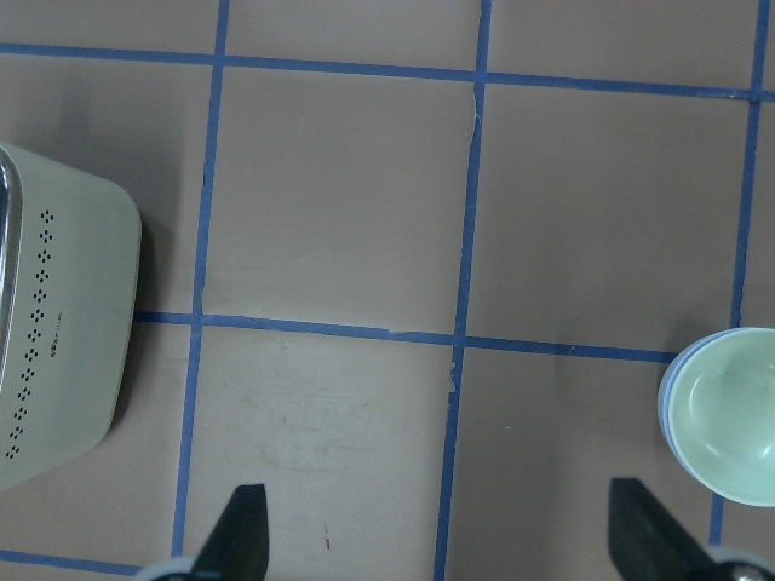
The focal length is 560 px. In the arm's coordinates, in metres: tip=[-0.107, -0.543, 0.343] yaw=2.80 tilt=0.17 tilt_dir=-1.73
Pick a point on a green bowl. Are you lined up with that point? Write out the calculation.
Green bowl: at (732, 429)
Where the gripper would land: (420, 376)
Offset right in the picture ≈ 0.267 m
Offset up in the picture ≈ -0.048 m
Picture right, in the arm's axes = (cos(yaw), sin(yaw)) = (cos(2.80), sin(2.80)) = (-0.942, 0.335)
Picture up, in the arm's axes = (-sin(yaw), cos(yaw)) = (-0.335, -0.942)
Move = offset right × picture right + offset up × picture up = 0.267 × (-0.942, 0.335) + (-0.048) × (-0.335, -0.942) = (-0.235, 0.135) m
New position = tip + move = (-0.107, -0.543) + (-0.235, 0.135) = (-0.342, -0.408) m
Length of the move = √((-0.235)² + 0.135²) = 0.271 m
Lined up (within 0.02 m)? 0.271 ≥ 0.02, so no
